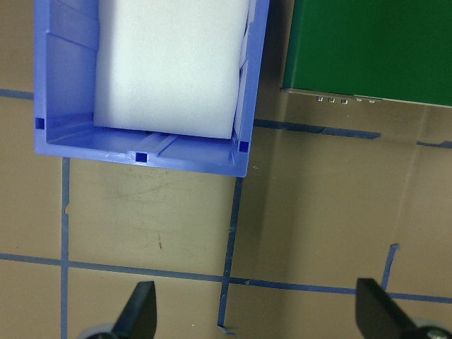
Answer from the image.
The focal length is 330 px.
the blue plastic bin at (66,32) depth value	31.2 centimetres
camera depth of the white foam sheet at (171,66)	38.6 centimetres
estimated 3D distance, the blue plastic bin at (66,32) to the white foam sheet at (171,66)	11.5 centimetres
